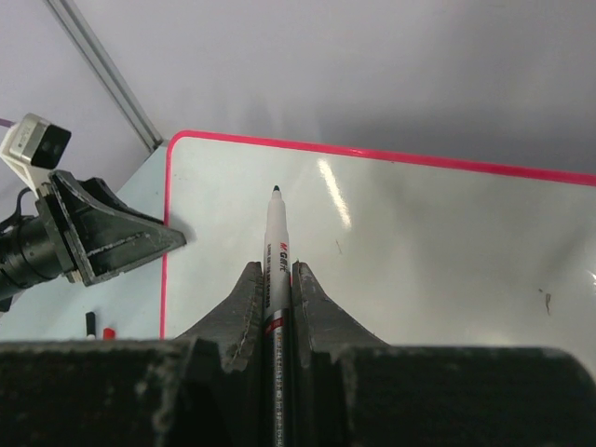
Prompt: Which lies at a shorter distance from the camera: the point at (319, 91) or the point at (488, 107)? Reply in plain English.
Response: Between the point at (488, 107) and the point at (319, 91), the nearer to the camera turns out to be the point at (488, 107).

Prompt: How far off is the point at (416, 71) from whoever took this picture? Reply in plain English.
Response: Looking through the camera, the point at (416, 71) is about 18.0 inches away.

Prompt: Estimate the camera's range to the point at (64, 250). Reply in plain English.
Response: From the viewpoint of this photo, the point at (64, 250) is 12.6 inches away.

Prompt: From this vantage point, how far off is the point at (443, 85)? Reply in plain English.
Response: From the viewpoint of this photo, the point at (443, 85) is 17.9 inches away.

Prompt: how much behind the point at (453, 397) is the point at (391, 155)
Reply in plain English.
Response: The difference in camera distance, the point at (391, 155) minus the point at (453, 397), is 8.9 inches.

